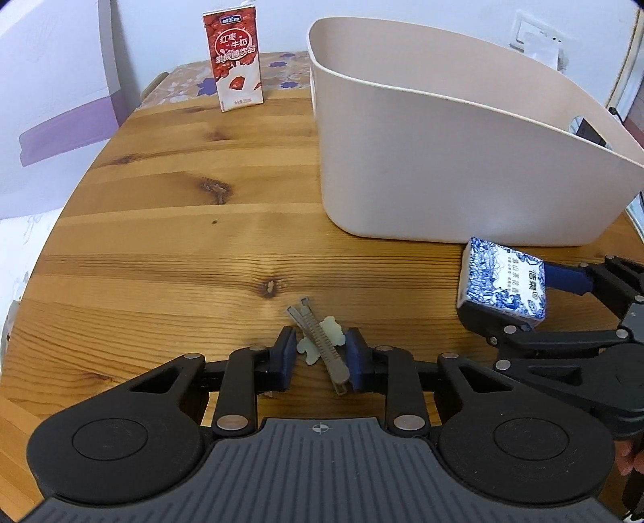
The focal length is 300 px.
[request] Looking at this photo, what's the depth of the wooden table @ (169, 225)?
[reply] It's 21.5 centimeters away.
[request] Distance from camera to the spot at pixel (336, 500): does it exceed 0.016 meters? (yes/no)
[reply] Yes
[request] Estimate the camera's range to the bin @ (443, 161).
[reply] 13.2 centimeters, roughly.
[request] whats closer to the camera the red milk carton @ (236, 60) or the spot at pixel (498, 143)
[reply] The spot at pixel (498, 143) sits closer.
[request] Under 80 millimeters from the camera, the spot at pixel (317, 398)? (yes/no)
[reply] No
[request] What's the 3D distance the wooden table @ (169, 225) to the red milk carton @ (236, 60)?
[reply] It's about 20.3 centimeters.
